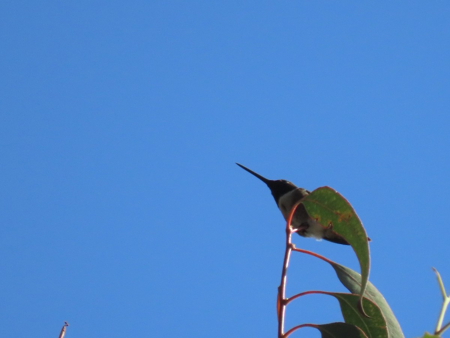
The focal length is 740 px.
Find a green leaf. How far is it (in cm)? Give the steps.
Pixel: (340, 224)
Opposite edges: (318, 188), (363, 311)
Apparent size = √((363 - 318)² + (311 - 188)²) = 131 px
Real size ≈ 6.8 cm
Distance from the camera = focal length × real size / apparent size = 740 × 6.8 / 131 = 38.4 cm
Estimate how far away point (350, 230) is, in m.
0.38
